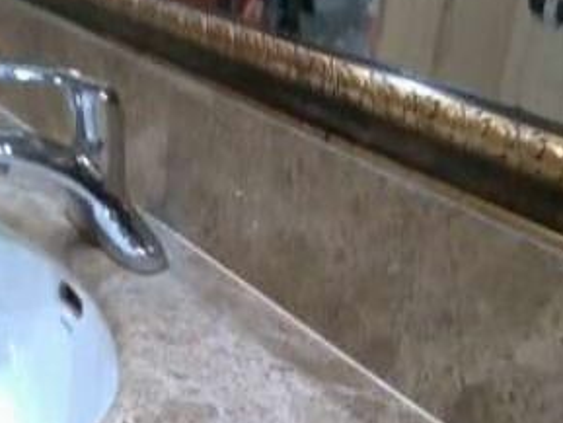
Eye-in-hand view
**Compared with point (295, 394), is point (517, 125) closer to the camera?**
Yes.

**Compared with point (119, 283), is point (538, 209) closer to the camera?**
Yes.

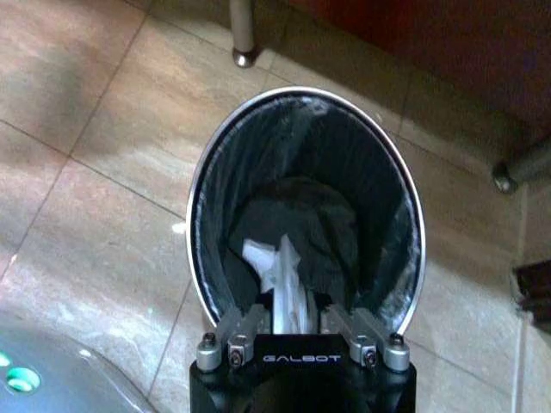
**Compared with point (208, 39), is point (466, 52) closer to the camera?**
Yes.

